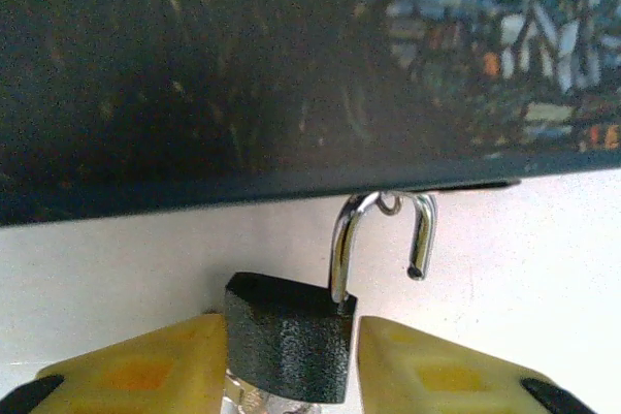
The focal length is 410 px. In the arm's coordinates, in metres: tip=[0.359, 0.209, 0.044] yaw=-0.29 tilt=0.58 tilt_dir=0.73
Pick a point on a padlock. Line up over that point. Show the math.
Padlock: pixel (289, 345)
Going straight down, the gripper lands at: (294, 336)
Gap right in the image: about -0.003 m
Gap up in the image: about -0.001 m
Image right, in the arm's axes = (cos(yaw), sin(yaw)) = (cos(-0.29), sin(-0.29)) = (0.958, -0.286)
Image up, in the arm's axes = (-sin(yaw), cos(yaw)) = (0.286, 0.958)
Move = gap right * image right + gap up * image up = -0.003 * (0.958, -0.286) + (-0.001) * (0.286, 0.958) = (-0.003, 0.000) m
Target = tip + move = (0.359, 0.209) + (-0.003, 0.000) = (0.356, 0.209) m
Distance to move = sqrt((-0.003)^2 + 0.000^2) = 0.003 m
Lined up already (within 0.02 m)? 0.003 < 0.02, so yes
